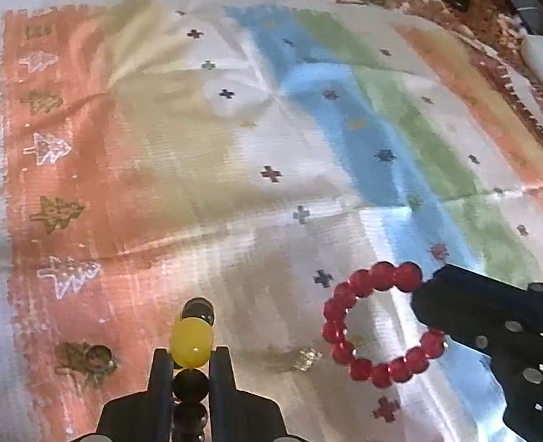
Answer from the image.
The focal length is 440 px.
Query: does the spot at pixel (541, 141) sit further than 400 mm away from the lens
Result: Yep
Query: If I'm looking through this camera, how far away is the spot at pixel (482, 282)?
Result: Approx. 172 mm
Query: Figure out whether the spot at pixel (420, 178) or the spot at pixel (485, 361) is nearer the camera.
Result: The spot at pixel (485, 361)
